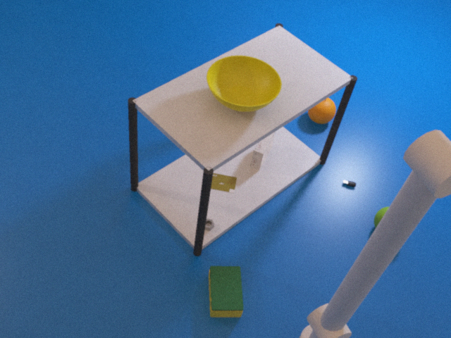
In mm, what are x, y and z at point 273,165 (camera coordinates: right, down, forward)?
(133, -9, 1556)

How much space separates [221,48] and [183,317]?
96.2 centimetres

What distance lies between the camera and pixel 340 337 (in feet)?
3.70

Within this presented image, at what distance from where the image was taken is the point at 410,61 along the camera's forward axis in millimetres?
1946

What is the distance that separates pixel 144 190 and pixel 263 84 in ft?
1.38

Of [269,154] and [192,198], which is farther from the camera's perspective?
[269,154]

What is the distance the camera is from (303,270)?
1371 millimetres

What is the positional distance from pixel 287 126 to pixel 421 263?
0.54 meters

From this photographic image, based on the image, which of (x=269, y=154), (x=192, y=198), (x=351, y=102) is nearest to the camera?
(x=192, y=198)

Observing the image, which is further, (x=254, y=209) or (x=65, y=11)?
(x=65, y=11)

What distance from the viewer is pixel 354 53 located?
1.94 m

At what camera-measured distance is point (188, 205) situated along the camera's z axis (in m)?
1.44

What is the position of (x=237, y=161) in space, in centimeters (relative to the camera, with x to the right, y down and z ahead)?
(3.2, -2.0, 155.1)

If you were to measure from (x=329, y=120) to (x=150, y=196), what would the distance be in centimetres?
58.8

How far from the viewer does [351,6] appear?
2121 millimetres

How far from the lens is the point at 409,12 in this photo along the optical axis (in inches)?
84.23

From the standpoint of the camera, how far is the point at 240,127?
121.2cm
